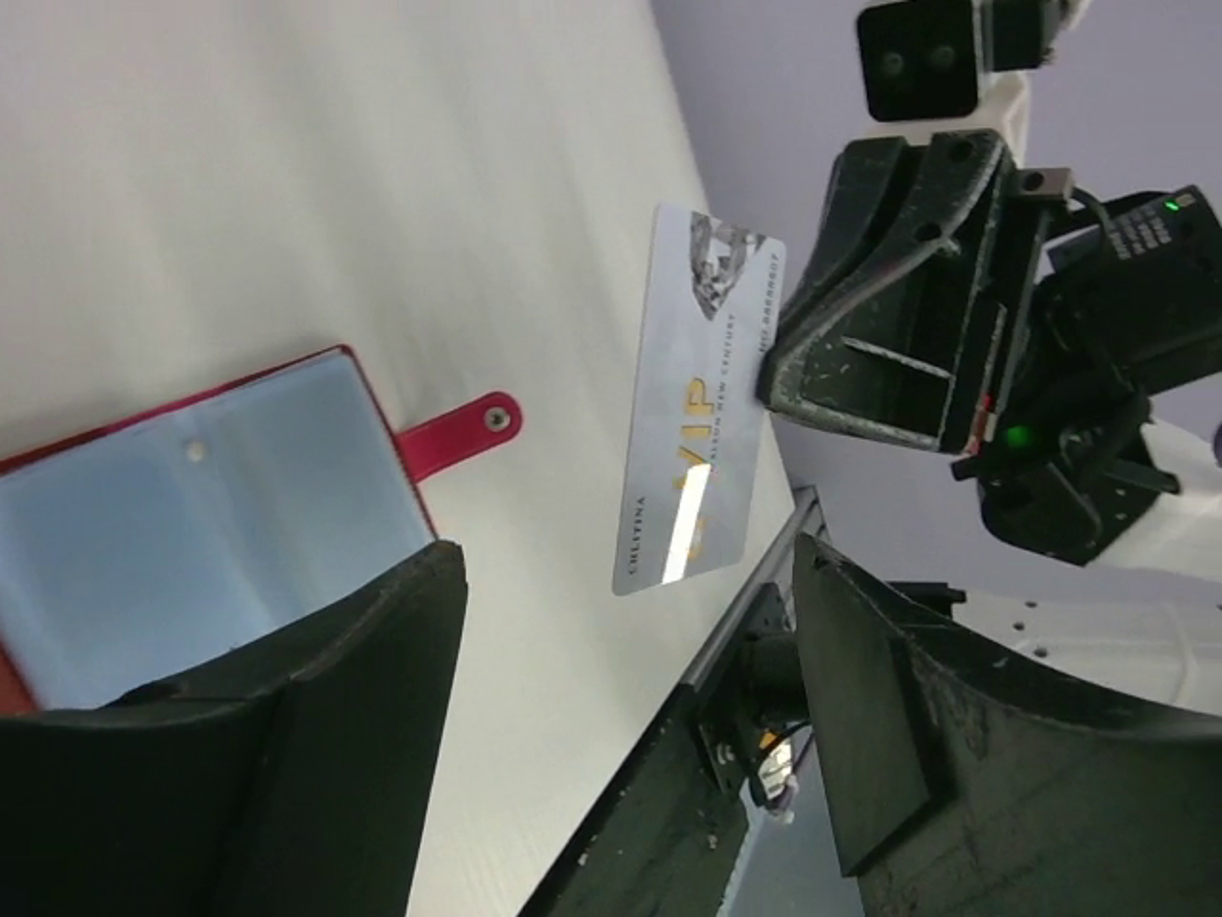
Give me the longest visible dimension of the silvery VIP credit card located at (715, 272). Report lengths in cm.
Maybe 8.8 cm.
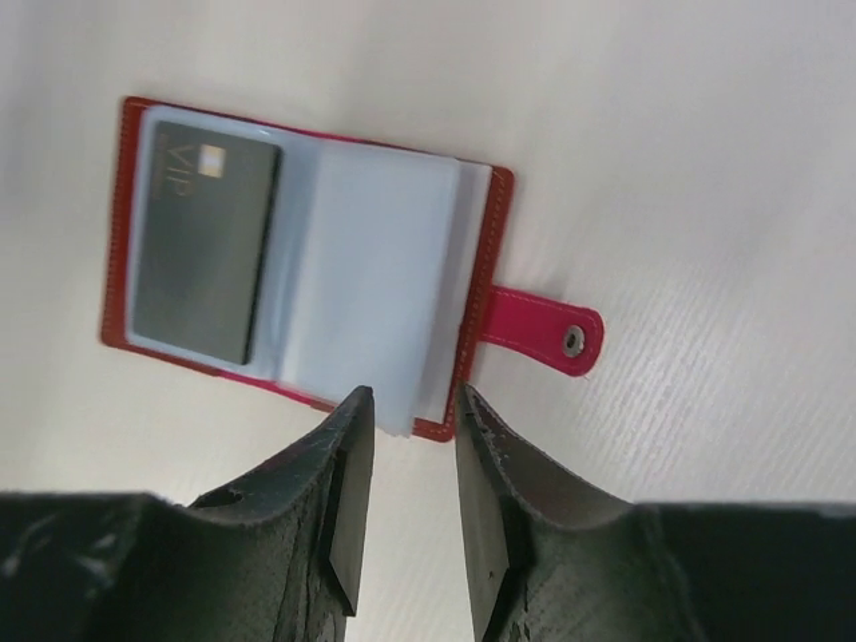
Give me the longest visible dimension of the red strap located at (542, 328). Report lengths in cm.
Maybe 4.2 cm.
